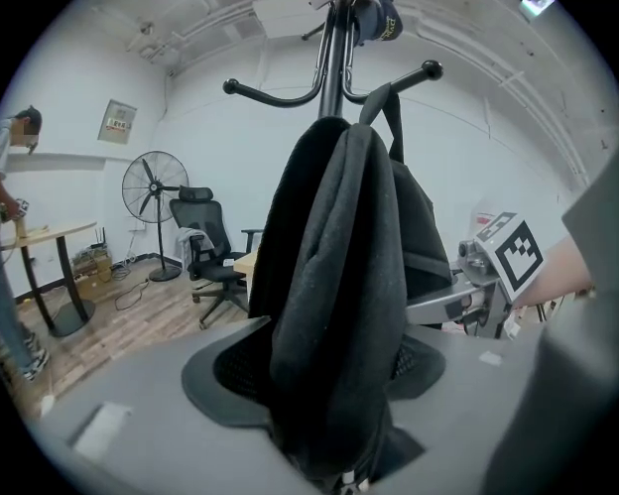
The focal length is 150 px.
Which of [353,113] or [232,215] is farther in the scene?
[232,215]

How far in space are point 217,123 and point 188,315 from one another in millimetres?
1945

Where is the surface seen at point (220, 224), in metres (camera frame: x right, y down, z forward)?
(-0.882, -0.224, 1.356)

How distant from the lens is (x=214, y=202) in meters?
1.334

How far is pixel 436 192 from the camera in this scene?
102.7 cm

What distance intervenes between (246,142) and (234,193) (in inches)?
20.57

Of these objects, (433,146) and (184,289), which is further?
(184,289)

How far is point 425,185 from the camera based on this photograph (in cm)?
103.6

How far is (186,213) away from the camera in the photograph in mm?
1092

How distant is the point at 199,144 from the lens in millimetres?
1283

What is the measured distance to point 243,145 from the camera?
122.2 cm

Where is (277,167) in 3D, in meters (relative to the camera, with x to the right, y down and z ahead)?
(-0.290, -0.717, 1.224)

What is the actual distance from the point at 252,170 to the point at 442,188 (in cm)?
175.6

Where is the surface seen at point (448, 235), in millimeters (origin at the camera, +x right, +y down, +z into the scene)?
(1301, -108, 1084)

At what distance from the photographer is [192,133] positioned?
1265mm

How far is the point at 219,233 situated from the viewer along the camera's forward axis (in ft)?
4.368

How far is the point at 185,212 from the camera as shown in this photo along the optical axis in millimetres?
1077

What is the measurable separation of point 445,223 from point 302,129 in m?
1.555

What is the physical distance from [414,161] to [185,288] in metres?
2.568

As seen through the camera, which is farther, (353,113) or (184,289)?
(184,289)

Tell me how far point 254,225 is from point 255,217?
77 millimetres
